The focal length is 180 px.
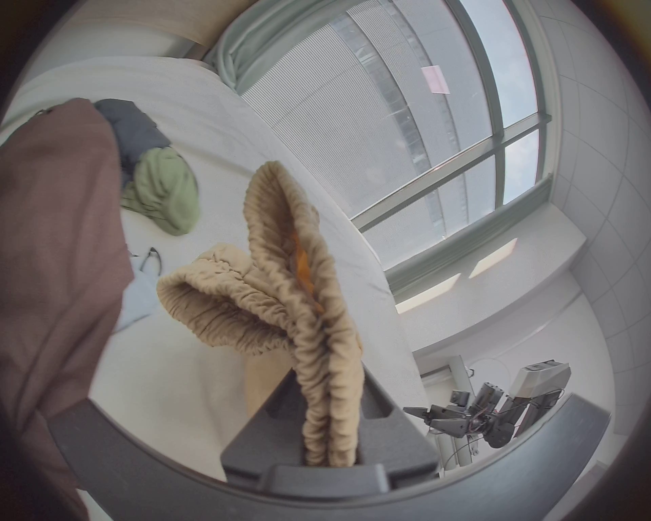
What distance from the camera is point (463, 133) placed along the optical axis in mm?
998

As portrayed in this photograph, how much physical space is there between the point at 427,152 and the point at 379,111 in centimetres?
53.1

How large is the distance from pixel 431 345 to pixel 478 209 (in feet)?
5.147

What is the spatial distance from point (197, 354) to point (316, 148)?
1259 millimetres

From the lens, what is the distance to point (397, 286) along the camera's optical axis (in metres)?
2.022

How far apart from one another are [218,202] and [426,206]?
1.591 m

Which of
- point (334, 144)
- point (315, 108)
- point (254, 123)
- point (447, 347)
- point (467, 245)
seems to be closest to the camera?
point (254, 123)

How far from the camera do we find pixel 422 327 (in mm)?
1800

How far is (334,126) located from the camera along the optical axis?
0.966 m

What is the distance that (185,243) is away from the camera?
0.646ft

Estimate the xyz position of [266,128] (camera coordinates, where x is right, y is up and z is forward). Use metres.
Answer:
(-0.291, 0.657, 0.723)

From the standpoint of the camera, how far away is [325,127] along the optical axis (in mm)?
969

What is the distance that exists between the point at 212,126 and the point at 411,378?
126.4 cm

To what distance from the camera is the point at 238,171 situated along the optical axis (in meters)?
0.364

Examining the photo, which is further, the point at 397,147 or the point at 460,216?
the point at 460,216

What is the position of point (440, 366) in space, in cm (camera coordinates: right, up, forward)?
(157.5, -144.8, 189.9)

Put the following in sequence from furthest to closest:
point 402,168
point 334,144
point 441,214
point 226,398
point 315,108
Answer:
point 441,214
point 402,168
point 334,144
point 315,108
point 226,398

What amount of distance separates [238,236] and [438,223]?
1814 mm

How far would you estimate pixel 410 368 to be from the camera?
79.5 cm

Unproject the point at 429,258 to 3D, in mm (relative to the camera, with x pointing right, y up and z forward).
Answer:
(1122, 23, 1730)

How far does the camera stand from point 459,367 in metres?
1.538

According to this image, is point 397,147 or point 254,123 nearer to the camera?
point 254,123

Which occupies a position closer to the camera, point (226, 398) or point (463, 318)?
point (226, 398)
